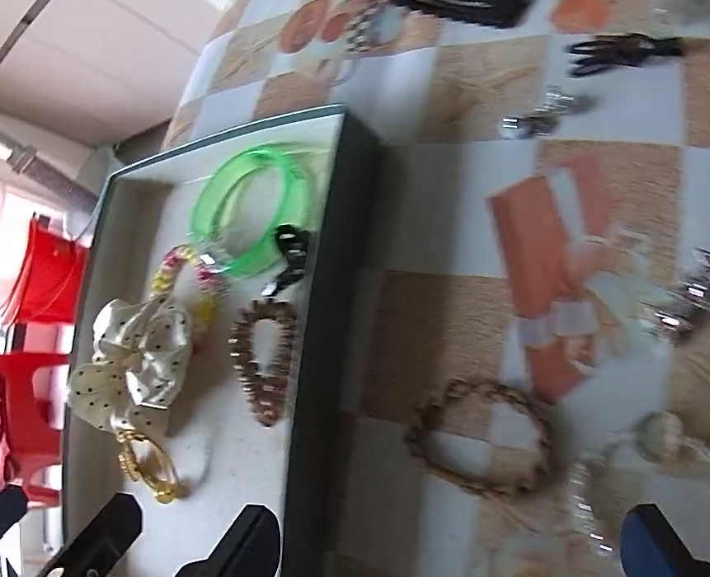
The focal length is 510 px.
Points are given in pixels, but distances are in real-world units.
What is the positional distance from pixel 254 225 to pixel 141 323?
0.083 metres

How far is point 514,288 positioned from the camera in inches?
7.72

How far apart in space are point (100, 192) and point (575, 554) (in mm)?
1698

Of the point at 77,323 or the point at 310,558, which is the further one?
the point at 77,323

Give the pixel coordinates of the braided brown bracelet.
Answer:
[481,438]

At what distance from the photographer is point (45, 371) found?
63.43 inches

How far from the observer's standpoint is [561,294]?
0.185 metres

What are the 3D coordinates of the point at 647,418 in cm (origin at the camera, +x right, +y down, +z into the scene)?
(10.3, 4.4, 15.4)

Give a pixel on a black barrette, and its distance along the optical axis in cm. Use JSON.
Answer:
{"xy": [466, 2], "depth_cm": 24.9}

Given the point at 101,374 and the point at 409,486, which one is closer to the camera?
the point at 409,486

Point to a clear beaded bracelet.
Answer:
[669, 476]

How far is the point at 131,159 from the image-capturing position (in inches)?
62.48

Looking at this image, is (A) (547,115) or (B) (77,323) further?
(B) (77,323)

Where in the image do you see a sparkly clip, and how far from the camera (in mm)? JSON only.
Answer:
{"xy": [709, 286], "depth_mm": 149}

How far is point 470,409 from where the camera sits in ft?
0.633

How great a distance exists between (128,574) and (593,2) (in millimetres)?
446

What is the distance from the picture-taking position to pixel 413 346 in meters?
0.215

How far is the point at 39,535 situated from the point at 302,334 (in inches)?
72.87

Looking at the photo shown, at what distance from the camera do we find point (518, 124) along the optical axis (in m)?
0.207

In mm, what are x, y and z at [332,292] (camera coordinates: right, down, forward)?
(-10, 2, 223)

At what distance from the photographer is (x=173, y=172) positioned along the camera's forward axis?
12.73 inches
